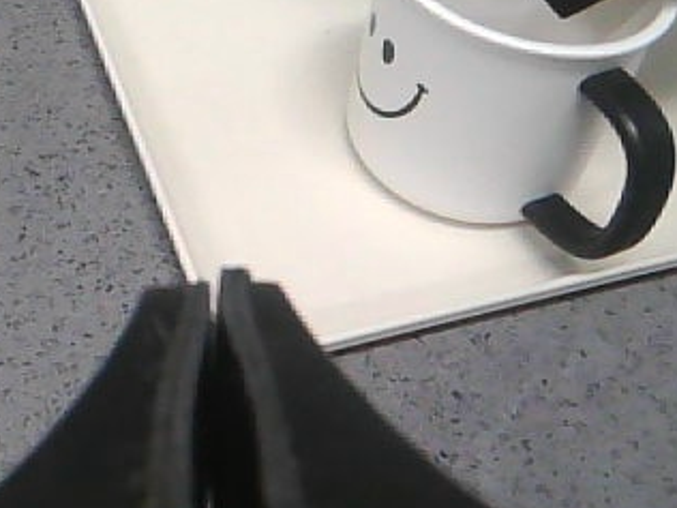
Prompt: Where along the depth axis is point 345,63, counting from the camera?
Response: 415 millimetres

Prompt: Please estimate how far point 296,37 lies from point 356,170.
Response: 75 millimetres

Prompt: In this picture, how far from the camera is point 155,359?
Response: 100 millimetres

Prompt: Give the depth of point 585,213 relative to the camera.
Response: 384 millimetres

Prompt: How far does the camera sit from point 335,318?
Response: 336 millimetres

Prompt: Depth to point 296,37, please.
Response: 420 millimetres

Prompt: Point 356,170 — depth?
Response: 378 millimetres

Prompt: For this image, determine the depth of point 260,142.
Response: 379 millimetres

